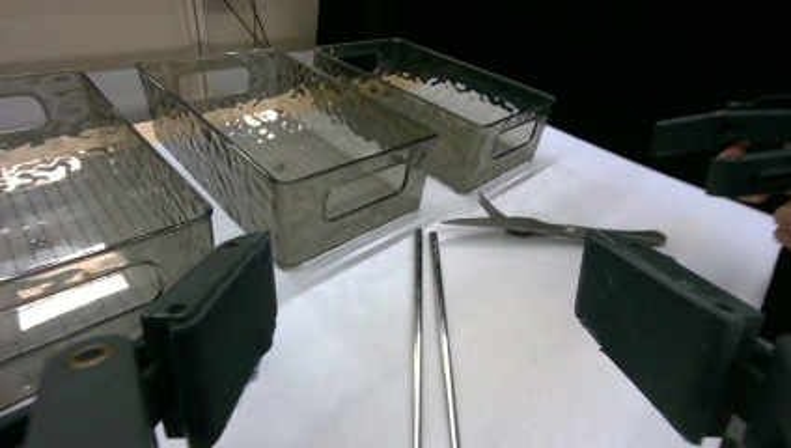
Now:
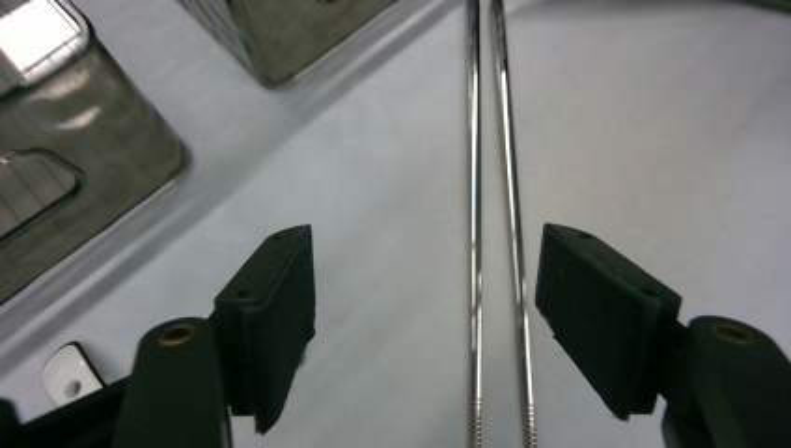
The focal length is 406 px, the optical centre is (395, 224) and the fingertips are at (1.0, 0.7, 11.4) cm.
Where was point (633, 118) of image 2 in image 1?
[526, 302]
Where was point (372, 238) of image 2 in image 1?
[342, 364]
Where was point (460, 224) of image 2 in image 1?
[407, 360]
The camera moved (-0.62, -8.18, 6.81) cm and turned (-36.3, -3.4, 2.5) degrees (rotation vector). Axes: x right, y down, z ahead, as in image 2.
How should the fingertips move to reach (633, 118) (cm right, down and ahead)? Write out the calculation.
Same point in image 1: (526, 302)
Lens distortion: small
Corrected for the turn = (526, 302) rotated by (36.3, 3.4, -2.5) degrees = (565, 22)
Shift in y = 22 - 118 = -96 px
Pixels from centre = 22 - 224 = -202 px
Depth = (focal length × move down - pixels from centre × move ahead) / shift = (406 × (-8.18) - (-202) × 6.81) / (-96) = (-3321.08 - (-1375.62)) / (-96) = -1945.46 / (-96) = 20.3 cm
Right of the camera = (x - centre x) × depth / focal length = (633 - 395) × 20.3 / 406 = 11.9 cm
Down from the camera = (y - centre y) × depth / focal length = (118 - 224) × 20.3 / 406 = -5.3 cm
From the fingertips = (right, down, depth) - fingertips = (11.9, -5.3, 20.3) - (1.0, 0.7, 11.4) = (10.9, -6.0, 8.9) cm
Between the fingers? no
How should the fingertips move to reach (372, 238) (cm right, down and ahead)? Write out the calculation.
Same point in image 1: (342, 364)
Lens distortion: small
Corrected for the turn = (342, 364) rotated by (36.3, 3.4, -2.5) degrees = (368, 99)
Shift in y = 99 - 238 = -139 px
Pixels from centre = 99 - 224 = -125 px
Depth = (focal length × move down - pixels from centre × move ahead) / shift = (406 × (-8.18) - (-125) × 6.81) / (-139) = (-3321.08 - (-851.25)) / (-139) = -2469.83 / (-139) = 17.8 cm
Right of the camera = (x - centre x) × depth / focal length = (372 - 395) × 17.8 / 406 = -1.0 cm
Down from the camera = (y - centre y) × depth / focal length = (238 - 224) × 17.8 / 406 = 0.6 cm
From the fingertips = (right, down, depth) - fingertips = (-1.0, 0.6, 17.8) - (1.0, 0.7, 11.4) = (-2.0, -0.1, 6.4) cm
Between the fingers? no
